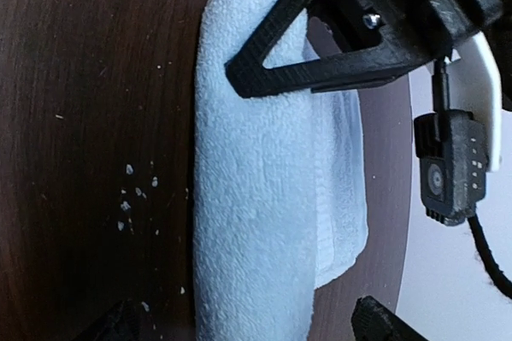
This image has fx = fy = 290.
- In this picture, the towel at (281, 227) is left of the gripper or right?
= right
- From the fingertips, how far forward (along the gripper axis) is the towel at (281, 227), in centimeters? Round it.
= 3
